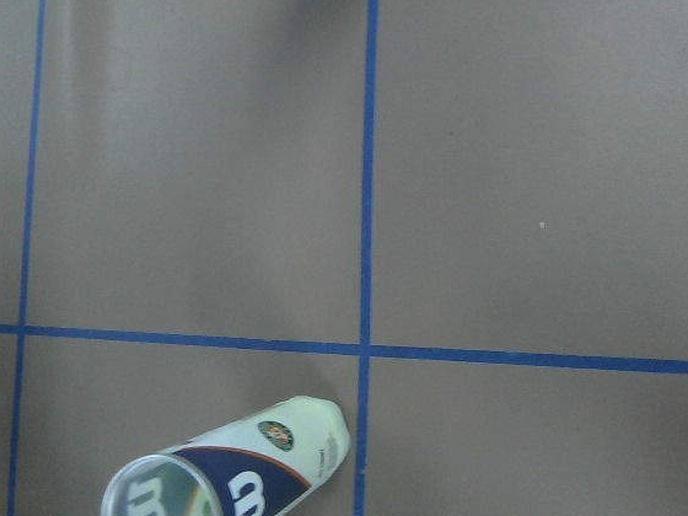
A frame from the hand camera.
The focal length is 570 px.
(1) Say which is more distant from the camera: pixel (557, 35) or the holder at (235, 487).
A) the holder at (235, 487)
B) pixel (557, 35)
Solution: B
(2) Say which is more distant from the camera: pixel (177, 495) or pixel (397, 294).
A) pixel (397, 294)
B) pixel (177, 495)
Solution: A
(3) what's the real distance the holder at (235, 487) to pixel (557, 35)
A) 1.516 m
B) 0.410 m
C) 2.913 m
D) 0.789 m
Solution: B
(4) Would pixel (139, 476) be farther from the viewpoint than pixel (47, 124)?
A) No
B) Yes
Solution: A
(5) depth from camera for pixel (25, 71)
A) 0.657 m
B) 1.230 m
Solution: A
